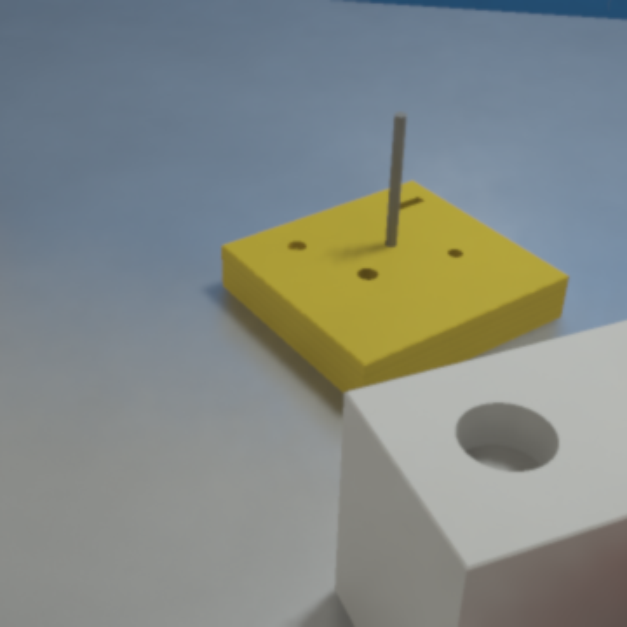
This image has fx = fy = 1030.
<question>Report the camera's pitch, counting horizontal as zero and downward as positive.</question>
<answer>35 deg</answer>
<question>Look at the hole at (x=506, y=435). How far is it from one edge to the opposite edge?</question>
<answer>0.8 inches</answer>
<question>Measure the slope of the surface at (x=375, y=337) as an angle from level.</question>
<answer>0 deg</answer>
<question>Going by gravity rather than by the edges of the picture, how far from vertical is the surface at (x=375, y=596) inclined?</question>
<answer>0 deg</answer>
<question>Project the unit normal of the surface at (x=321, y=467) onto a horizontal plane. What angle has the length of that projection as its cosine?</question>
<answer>90 deg</answer>
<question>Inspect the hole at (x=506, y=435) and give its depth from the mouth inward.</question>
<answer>0.5 inches</answer>
